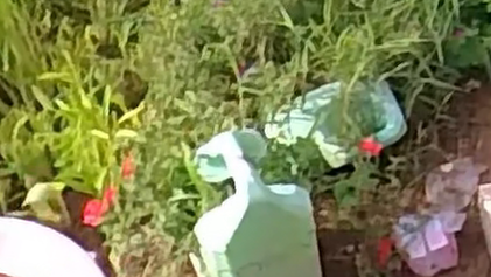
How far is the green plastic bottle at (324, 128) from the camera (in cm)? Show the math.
Edge pixels: (265, 137), (388, 84)
True size ~ 22.9 cm
Size in pixels = sqrt((388 - 265)**2 + (137 - 84)**2) = 134 px
Focal length ~ 890 px
Distance = focal length * true size / size in pixels = 890 * 22.9 / 134 = 152.1 cm
